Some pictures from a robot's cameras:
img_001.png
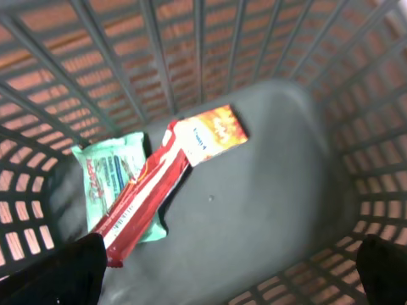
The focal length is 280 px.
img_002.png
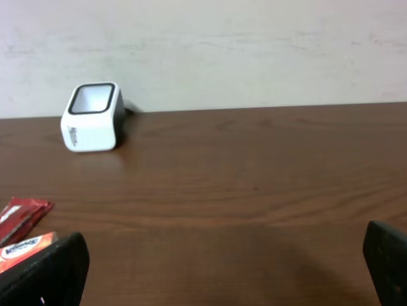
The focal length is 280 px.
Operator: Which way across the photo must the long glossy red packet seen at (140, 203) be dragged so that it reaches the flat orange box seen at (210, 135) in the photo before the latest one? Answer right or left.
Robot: Right.
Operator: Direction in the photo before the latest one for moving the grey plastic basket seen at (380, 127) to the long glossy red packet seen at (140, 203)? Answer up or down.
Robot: Down.
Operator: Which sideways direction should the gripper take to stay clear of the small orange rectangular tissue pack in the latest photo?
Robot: Right.
